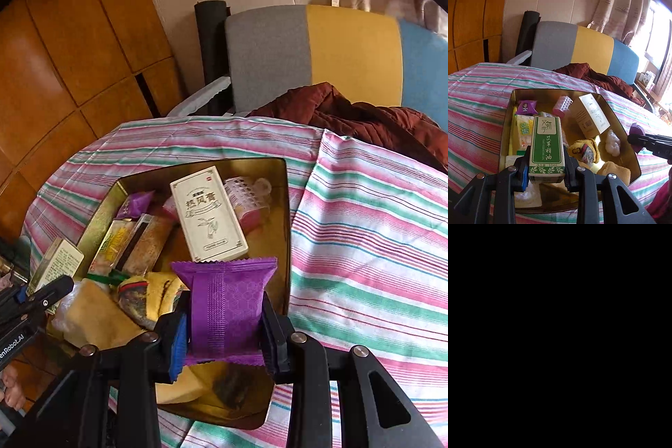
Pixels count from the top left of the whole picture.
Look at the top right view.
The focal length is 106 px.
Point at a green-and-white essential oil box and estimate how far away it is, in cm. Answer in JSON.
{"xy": [546, 146], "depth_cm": 9.6}
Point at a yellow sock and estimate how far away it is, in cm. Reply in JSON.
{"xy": [576, 146], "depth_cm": 17.0}
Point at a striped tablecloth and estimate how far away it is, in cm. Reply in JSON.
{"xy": [462, 107], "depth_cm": 27.0}
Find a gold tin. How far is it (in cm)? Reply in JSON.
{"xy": [622, 129], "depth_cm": 22.1}
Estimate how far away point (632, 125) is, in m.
0.14
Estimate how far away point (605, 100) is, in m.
0.40
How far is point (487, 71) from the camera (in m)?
0.45
